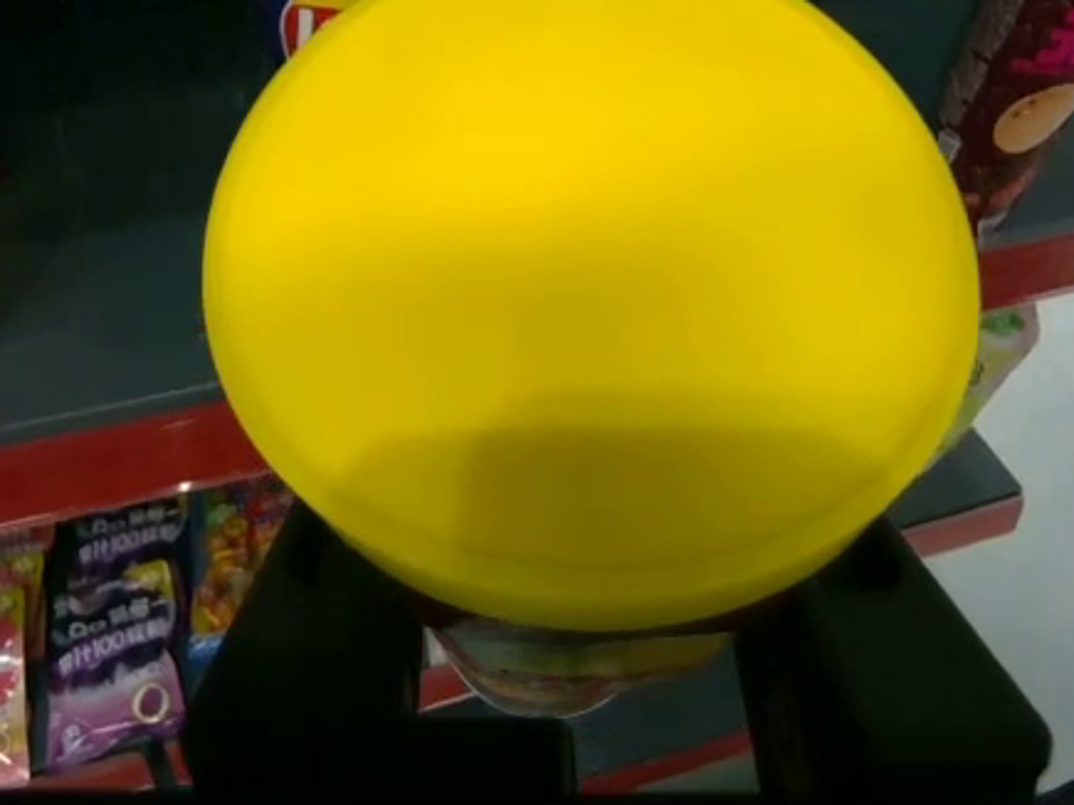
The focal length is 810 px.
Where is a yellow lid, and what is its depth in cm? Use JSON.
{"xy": [588, 275], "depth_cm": 6.0}
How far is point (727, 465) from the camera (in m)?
0.054
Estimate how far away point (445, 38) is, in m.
0.069
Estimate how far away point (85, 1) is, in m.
0.521
